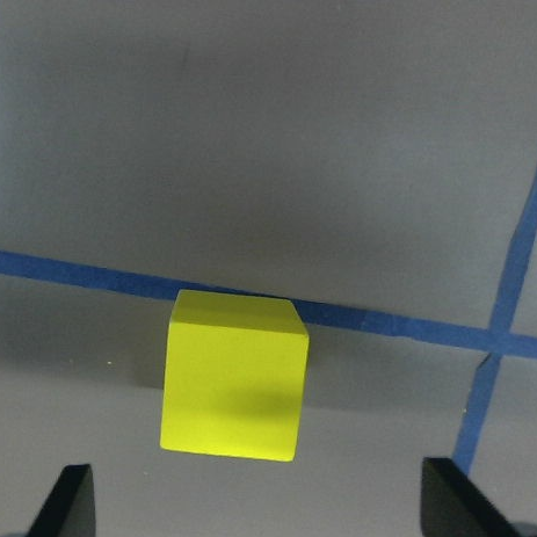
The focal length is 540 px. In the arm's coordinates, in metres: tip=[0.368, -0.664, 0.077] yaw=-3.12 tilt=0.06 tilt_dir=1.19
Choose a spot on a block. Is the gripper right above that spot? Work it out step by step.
Block: pixel (234, 376)
Going straight down, the gripper lands at: (250, 434)
Error right in the picture ≈ -0.006 m
Error up in the picture ≈ 0.021 m
Picture right, in the arm's axes = (cos(yaw), sin(yaw)) = (cos(-3.12), sin(-3.12)) = (-1.000, -0.022)
Picture up, in the arm's axes = (-sin(yaw), cos(yaw)) = (0.022, -1.000)
Move = error right × picture right + error up × picture up = -0.006 × (-1.000, -0.022) + 0.021 × (0.022, -1.000) = (0.006, -0.021) m
Target = tip + move = (0.368, -0.664) + (0.006, -0.021) = (0.374, -0.685) m
Distance to move = √(0.006² + (-0.021)²) = 0.022 m
Lined up (within 0.02 m)? 0.022 ≥ 0.02, so no
